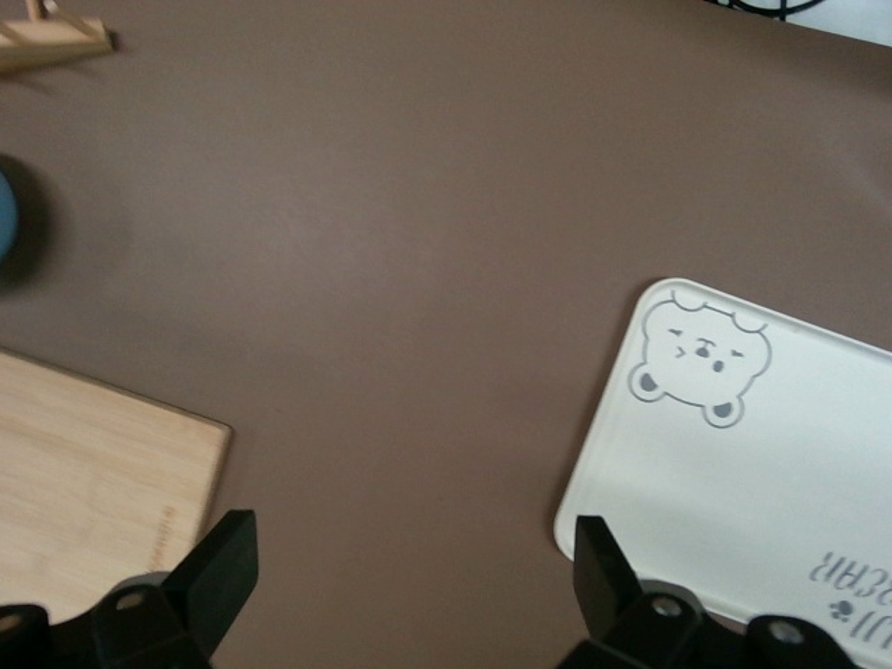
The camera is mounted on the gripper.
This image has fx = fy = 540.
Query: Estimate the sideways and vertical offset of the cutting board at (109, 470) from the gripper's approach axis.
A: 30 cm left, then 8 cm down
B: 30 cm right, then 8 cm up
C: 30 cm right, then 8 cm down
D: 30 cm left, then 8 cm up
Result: A
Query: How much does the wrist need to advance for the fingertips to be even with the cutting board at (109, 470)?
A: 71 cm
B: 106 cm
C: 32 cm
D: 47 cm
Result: C
